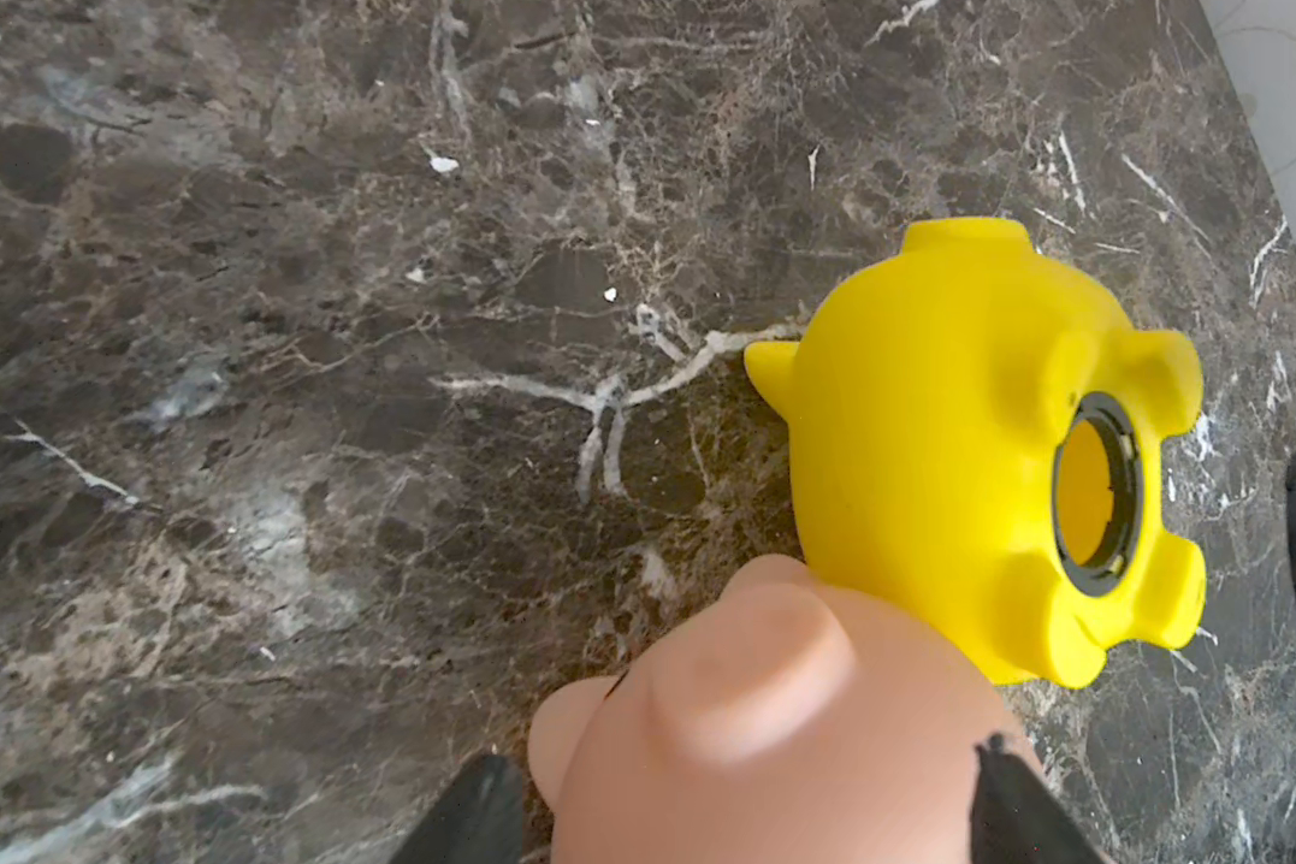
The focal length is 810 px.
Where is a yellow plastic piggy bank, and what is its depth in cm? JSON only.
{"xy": [974, 392], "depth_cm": 18.4}
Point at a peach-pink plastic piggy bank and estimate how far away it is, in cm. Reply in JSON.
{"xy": [757, 779], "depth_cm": 13.4}
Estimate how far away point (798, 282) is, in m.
0.283
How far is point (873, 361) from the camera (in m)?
0.202
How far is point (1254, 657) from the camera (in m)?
0.398
